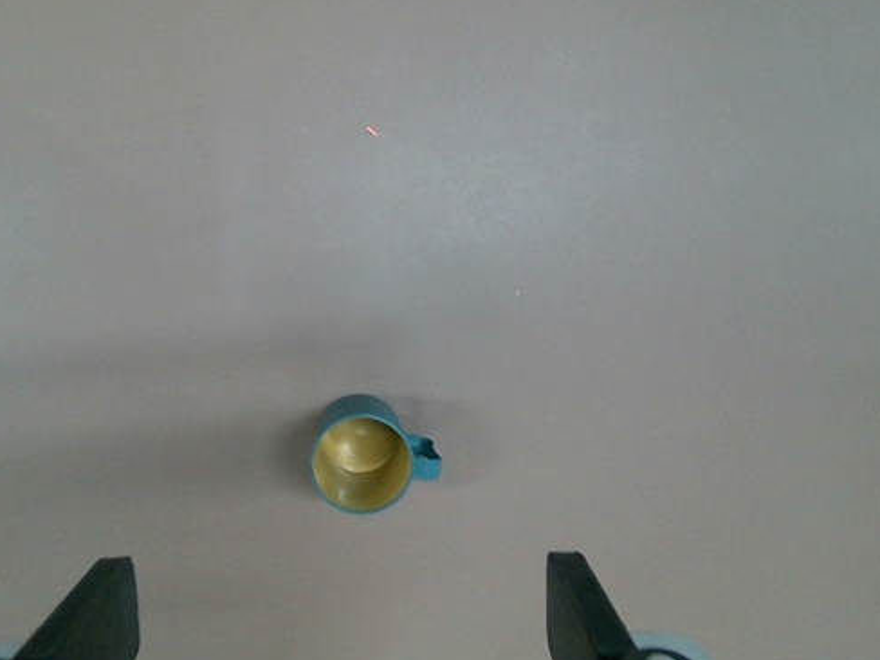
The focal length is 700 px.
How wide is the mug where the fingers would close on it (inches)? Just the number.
3.6
